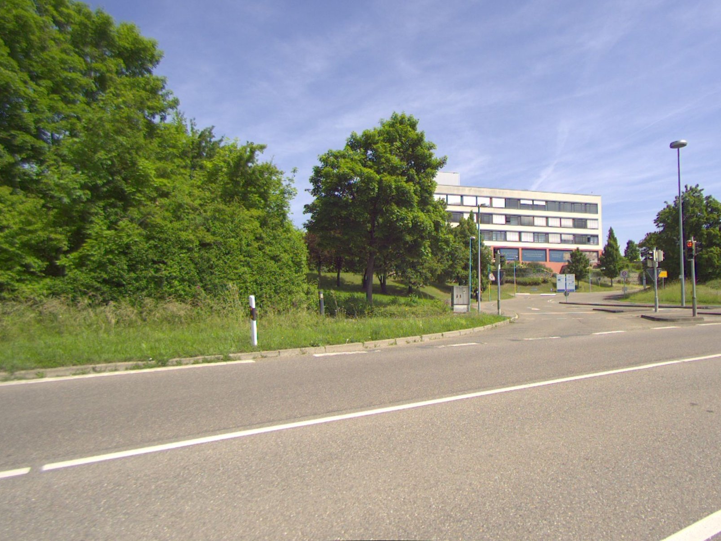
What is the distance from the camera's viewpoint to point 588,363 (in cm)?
739

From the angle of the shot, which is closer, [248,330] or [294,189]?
[248,330]

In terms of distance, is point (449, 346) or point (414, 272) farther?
point (414, 272)

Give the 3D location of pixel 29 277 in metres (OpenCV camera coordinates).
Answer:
(-9.83, 0.19, 13.78)

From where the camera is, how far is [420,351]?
8.83m

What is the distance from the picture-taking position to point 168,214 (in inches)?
603

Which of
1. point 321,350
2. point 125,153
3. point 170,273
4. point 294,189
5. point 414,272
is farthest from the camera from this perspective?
point 414,272

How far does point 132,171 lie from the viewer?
15768mm

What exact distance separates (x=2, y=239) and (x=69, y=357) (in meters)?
8.28

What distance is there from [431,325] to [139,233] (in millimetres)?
9683

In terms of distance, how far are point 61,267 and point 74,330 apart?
10.1m

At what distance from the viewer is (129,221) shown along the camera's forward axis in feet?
47.3

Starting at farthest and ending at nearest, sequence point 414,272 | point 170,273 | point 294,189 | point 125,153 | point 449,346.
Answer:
point 414,272
point 294,189
point 125,153
point 170,273
point 449,346

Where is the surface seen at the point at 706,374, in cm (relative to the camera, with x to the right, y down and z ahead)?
(539, 155, 661)

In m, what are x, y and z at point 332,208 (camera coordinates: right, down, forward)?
(-1.21, -2.63, 19.79)

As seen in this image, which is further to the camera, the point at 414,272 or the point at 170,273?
the point at 414,272

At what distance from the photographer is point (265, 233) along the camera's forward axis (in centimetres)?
1684

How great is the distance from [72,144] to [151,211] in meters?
3.09

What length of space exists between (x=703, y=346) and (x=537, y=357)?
14.2 feet

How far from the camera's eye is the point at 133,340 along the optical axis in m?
8.30

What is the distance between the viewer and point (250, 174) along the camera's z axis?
1809cm

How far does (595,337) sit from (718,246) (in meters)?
62.8

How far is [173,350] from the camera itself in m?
8.11
